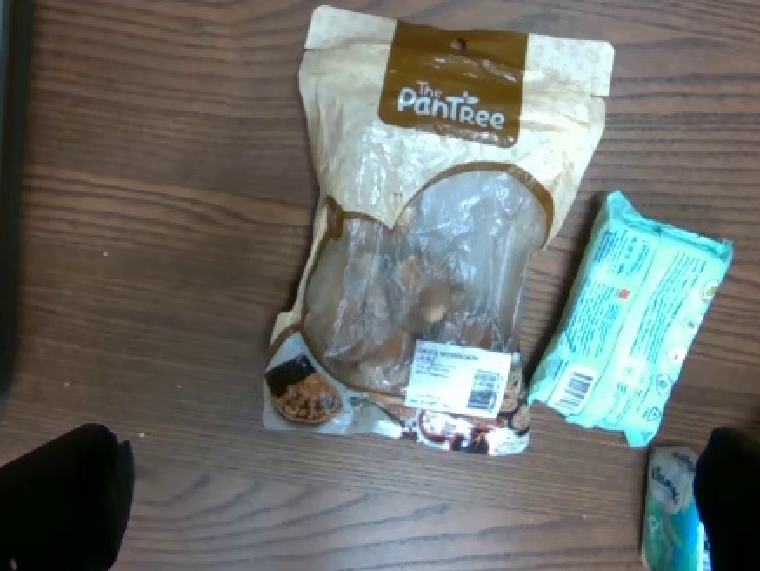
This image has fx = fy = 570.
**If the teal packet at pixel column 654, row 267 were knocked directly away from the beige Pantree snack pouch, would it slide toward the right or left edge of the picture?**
Right.

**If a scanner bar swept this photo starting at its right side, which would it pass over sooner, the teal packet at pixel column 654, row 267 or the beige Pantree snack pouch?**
The teal packet.

